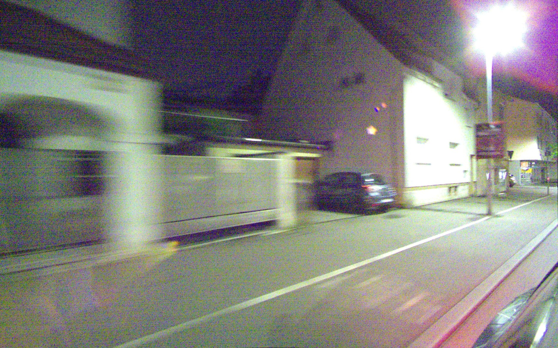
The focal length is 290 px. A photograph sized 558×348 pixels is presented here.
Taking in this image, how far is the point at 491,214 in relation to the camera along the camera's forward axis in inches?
373

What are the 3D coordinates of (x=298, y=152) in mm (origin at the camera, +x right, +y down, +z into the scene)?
(1075, -822, 13512)

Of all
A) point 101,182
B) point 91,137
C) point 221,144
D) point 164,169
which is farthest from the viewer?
point 221,144

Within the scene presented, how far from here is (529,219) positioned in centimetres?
866

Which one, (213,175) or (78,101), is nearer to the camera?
(78,101)

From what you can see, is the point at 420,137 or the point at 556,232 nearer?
the point at 556,232

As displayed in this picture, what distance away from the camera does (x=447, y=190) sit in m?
14.5

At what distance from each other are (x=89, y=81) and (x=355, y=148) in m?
11.2

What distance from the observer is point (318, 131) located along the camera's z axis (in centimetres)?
1519

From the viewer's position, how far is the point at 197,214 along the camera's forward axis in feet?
18.8

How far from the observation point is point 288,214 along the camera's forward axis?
7.48 meters

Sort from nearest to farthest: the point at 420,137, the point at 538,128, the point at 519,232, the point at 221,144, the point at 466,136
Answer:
the point at 519,232, the point at 221,144, the point at 420,137, the point at 466,136, the point at 538,128

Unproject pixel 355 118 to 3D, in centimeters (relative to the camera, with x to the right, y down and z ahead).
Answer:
(374, -233, 1346)

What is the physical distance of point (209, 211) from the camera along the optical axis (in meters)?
5.92

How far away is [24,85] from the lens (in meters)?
3.98

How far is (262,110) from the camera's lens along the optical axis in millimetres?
18831

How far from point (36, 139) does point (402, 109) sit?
11.7 m

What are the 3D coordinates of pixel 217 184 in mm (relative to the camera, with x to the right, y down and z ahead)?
(-1206, 284, 6063)

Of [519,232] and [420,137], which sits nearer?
[519,232]

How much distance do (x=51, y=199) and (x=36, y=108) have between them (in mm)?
2129

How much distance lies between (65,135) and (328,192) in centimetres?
860

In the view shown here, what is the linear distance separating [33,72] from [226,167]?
3.46 meters

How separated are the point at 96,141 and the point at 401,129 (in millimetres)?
10670
